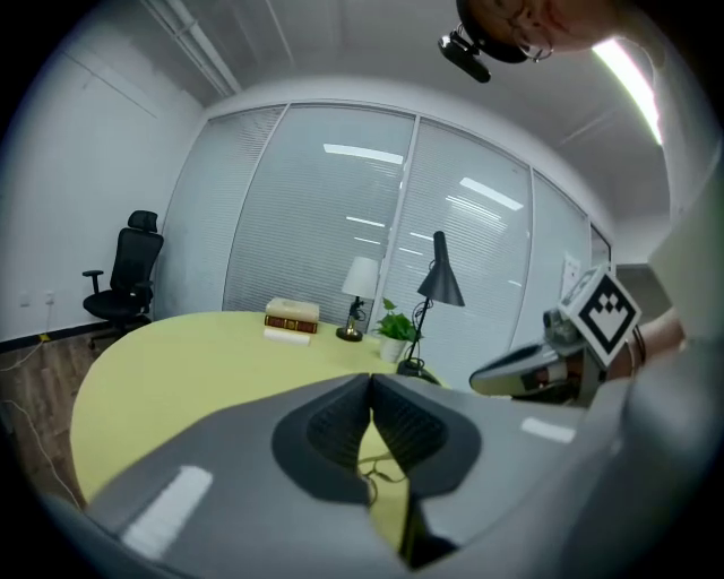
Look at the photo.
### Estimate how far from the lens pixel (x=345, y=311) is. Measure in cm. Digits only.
105.0

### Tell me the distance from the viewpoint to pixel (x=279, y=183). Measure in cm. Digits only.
102.4

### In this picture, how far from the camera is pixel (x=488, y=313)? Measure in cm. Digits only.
104.4

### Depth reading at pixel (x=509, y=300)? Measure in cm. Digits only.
104.1

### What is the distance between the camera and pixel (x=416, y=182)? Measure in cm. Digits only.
101.9

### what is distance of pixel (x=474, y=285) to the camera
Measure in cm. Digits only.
103.8

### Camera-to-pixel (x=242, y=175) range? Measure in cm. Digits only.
102.3

